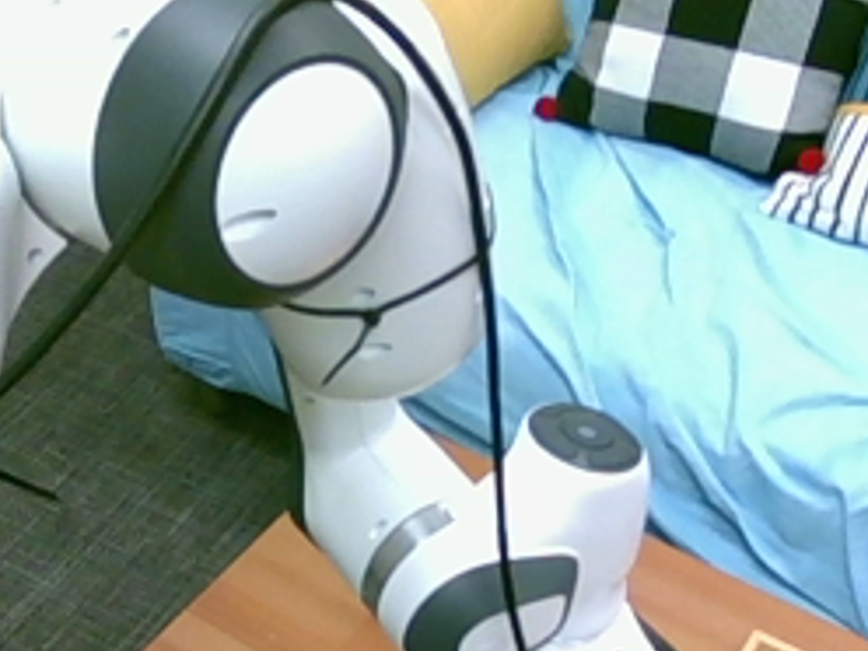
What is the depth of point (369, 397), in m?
0.629
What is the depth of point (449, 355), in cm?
60.8
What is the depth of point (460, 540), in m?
0.786
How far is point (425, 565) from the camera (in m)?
0.787
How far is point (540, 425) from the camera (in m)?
0.812
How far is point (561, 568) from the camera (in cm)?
79.5
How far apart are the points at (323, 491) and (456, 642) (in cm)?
12.5
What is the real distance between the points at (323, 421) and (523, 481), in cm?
11.8
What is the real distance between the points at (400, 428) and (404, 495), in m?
0.048
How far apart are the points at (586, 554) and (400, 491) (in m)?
0.113
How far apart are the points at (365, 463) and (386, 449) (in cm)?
1.6
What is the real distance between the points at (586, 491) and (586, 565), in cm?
4.5
